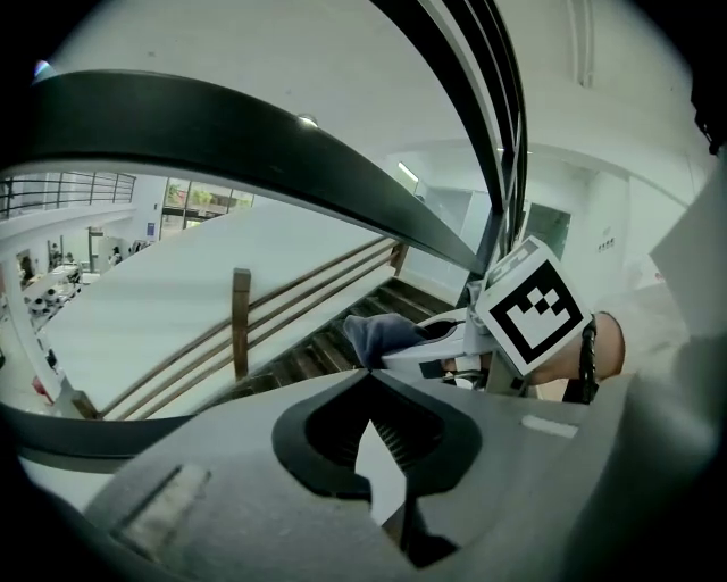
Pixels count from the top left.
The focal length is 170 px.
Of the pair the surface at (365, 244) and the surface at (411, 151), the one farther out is the surface at (411, 151).
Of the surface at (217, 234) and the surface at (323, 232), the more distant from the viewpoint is the surface at (323, 232).
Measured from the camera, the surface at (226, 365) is 1.33 m away.
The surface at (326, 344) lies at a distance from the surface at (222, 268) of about 1.22 m.
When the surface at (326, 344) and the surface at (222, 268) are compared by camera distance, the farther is the surface at (326, 344).
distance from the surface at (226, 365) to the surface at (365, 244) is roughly 1.98 m
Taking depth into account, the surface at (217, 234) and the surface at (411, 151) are 2.99 m apart.
